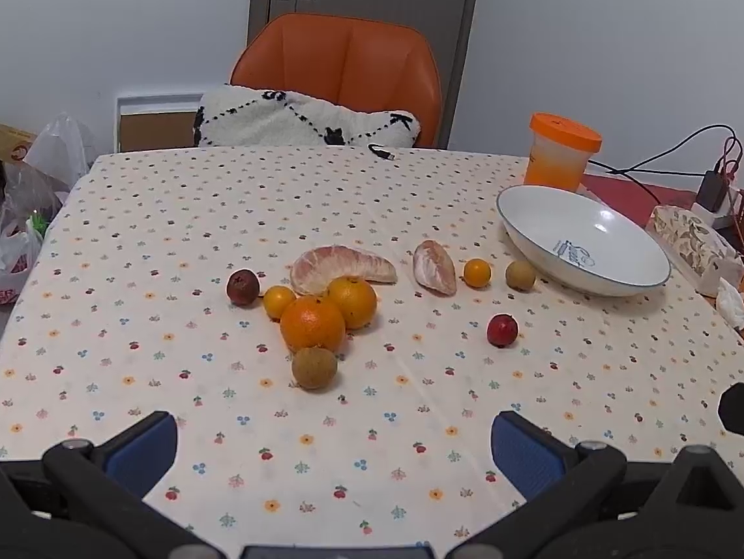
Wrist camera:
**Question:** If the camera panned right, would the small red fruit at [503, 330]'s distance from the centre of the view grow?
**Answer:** no

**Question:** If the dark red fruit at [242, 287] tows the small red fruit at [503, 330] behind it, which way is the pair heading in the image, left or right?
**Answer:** left

